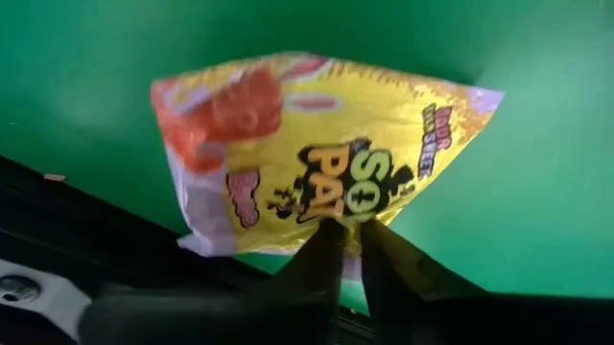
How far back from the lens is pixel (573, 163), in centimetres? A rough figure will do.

about 10 cm

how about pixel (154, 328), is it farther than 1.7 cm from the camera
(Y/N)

Y

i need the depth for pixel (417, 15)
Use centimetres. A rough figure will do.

about 7 cm

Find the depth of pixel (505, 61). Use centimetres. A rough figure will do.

about 8 cm

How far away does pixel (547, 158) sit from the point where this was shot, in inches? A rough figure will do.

about 4 in

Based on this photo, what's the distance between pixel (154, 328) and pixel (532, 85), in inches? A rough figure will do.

about 4 in

